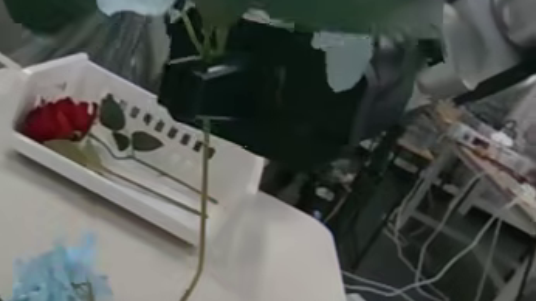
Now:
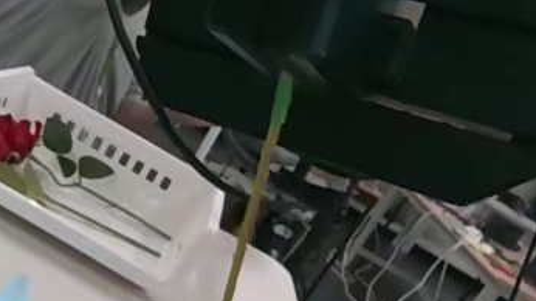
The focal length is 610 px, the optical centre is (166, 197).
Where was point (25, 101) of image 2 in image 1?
[81, 84]
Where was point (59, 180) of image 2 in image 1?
[115, 154]
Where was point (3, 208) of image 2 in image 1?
[69, 180]
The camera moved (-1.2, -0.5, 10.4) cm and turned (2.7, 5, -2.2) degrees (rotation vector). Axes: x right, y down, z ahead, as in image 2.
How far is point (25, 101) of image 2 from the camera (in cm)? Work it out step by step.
In image 1: (81, 84)
Lens distortion: small
With the camera's turn undone = (81, 84) rotated by (-2.7, -5, 2.2) degrees = (31, 108)
Disparity in y = 108 - 101 = 7 px, too small to triangulate
Depth ≈ 95.0 cm
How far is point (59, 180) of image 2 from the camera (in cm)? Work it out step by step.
In image 1: (115, 154)
Lens distortion: small
With the camera's turn undone = (115, 154) rotated by (-2.7, -5, 2.2) degrees = (62, 180)
Disparity in x = 62 - 59 = 3 px, too small to triangulate
Depth ≈ 89.2 cm
